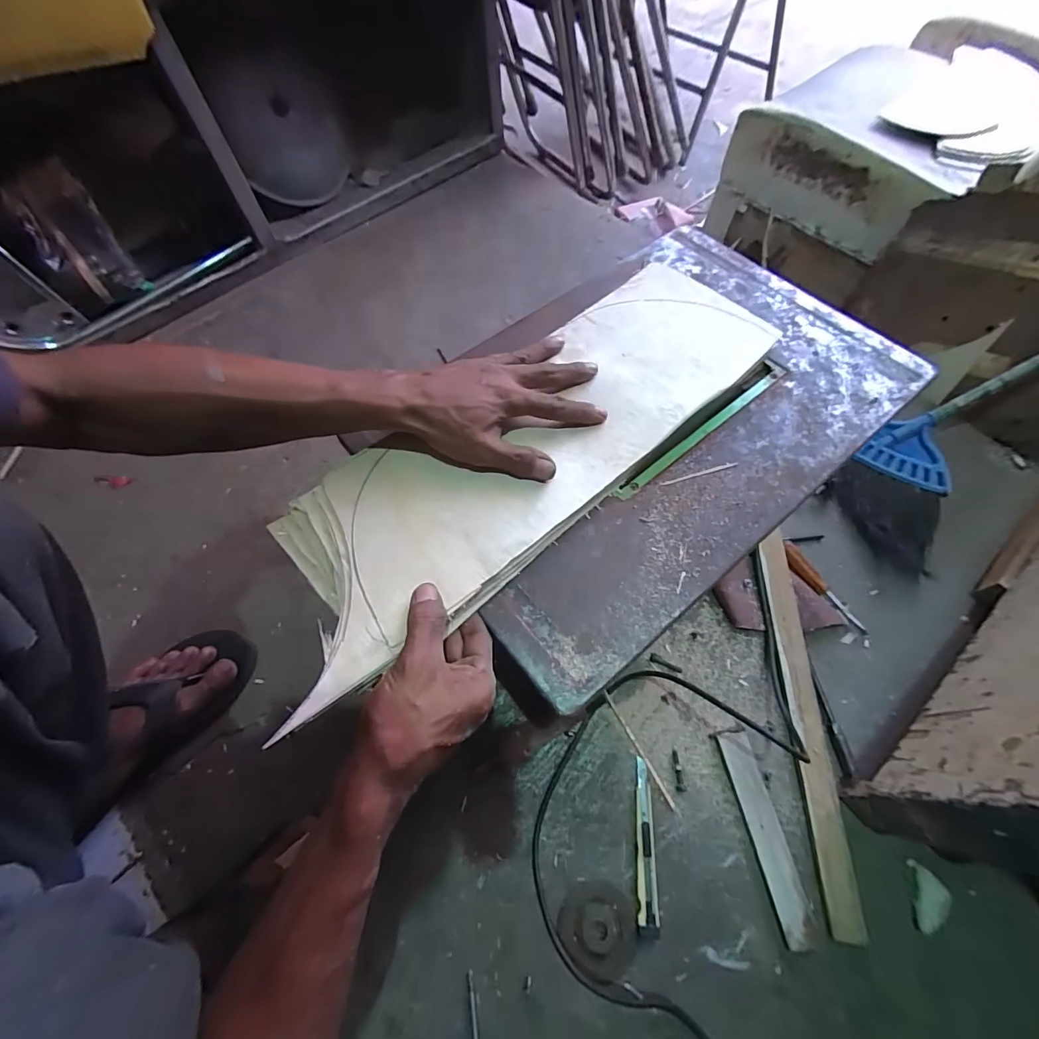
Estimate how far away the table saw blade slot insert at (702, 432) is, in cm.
41.5
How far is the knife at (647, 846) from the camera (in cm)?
47.4
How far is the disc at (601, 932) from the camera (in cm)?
44.1
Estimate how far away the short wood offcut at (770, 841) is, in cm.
47.1
